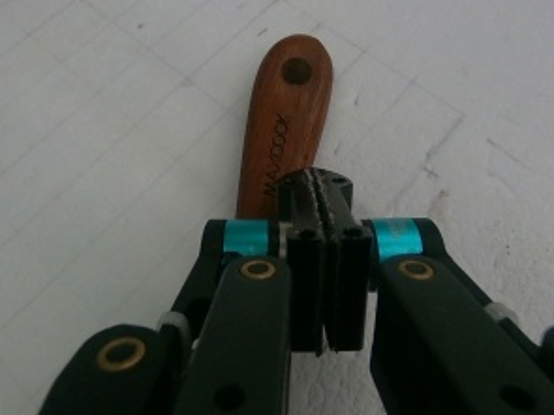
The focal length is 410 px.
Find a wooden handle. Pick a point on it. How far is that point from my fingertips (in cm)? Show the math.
Where the fingertips would meet: pixel (300, 212), depth ≈ 11.2 cm
Wooden handle: pixel (292, 91), depth ≈ 12.0 cm
Forward = object depth − fingertip depth = 12.0 − 11.2 = 0.8 cm
Right of the fingertips ≈ -0.2 cm
Down from the fingertips ≈ -3.5 cm
Straight-line distance = √(forward² + right² + down²) = √(0.8² + (-0.2)² + (-3.5)²) = 3.6 cm
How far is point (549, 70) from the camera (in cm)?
13.6
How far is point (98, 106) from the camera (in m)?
0.14
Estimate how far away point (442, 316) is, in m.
0.06
